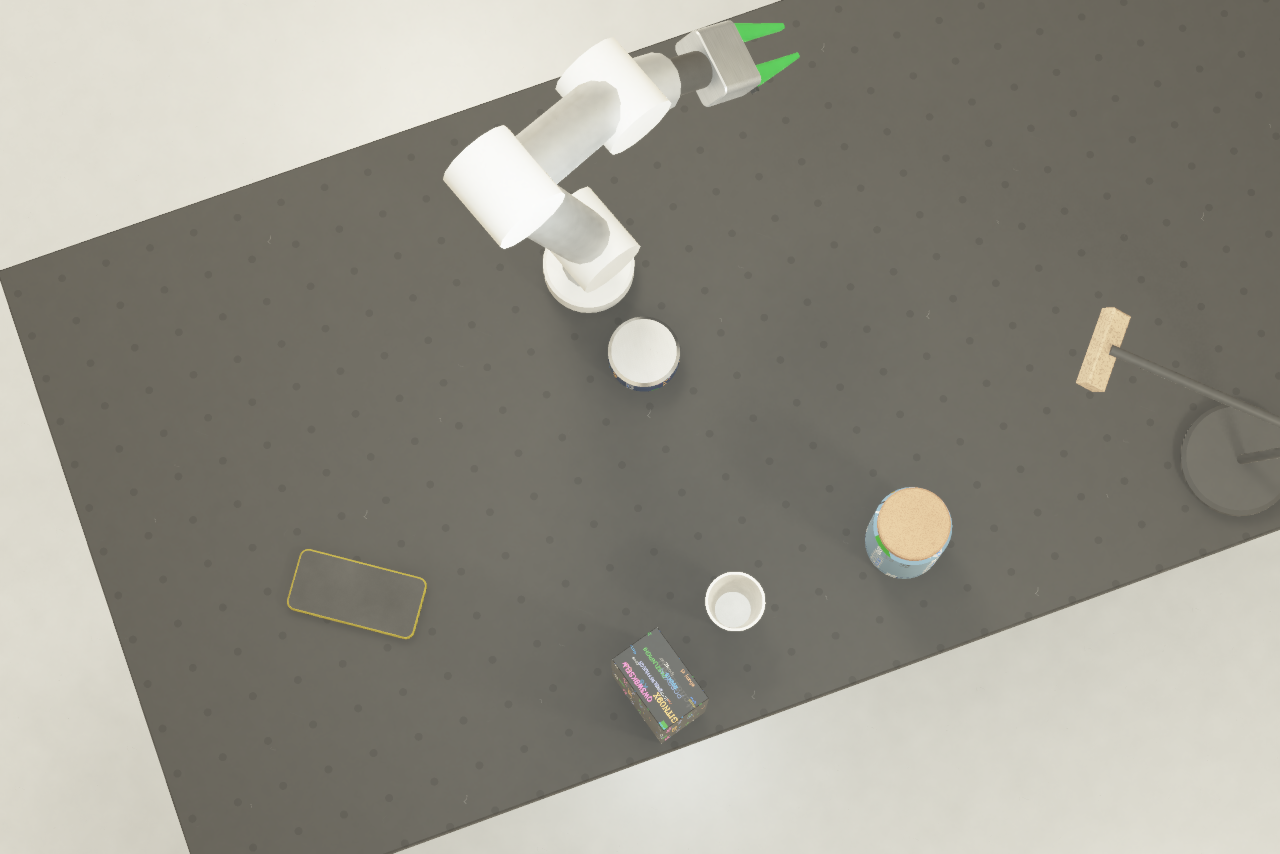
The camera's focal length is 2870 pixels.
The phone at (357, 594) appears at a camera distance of 3.3 m.
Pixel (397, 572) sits 3.3 m from the camera.
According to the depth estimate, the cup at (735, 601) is 3.3 m from the camera.
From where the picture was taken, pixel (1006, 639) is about 4.1 m away.
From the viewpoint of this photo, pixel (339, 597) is 3.3 m away.
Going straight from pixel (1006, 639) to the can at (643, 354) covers 1.0 m.
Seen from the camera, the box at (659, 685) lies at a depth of 3.2 m.
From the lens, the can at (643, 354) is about 3.4 m away.
